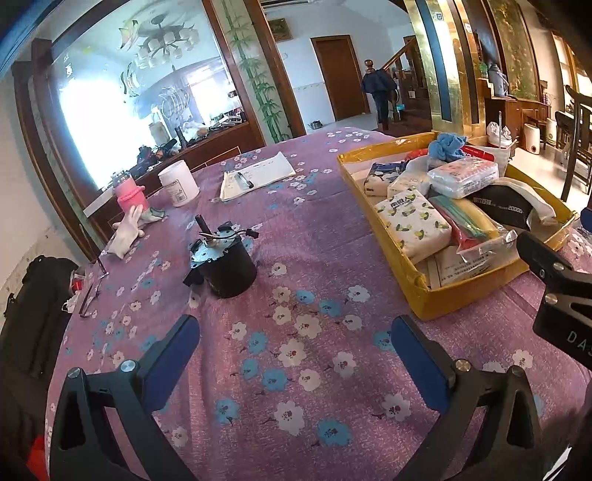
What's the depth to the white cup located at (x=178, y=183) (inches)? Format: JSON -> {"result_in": 20.2}
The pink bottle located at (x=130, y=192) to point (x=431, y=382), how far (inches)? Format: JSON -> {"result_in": 27.4}
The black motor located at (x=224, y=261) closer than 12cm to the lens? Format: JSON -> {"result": false}
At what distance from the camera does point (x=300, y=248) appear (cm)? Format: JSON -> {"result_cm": 27.2}
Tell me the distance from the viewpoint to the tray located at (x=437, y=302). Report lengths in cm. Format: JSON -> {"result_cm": 13.5}
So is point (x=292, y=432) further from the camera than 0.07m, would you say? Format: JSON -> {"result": true}
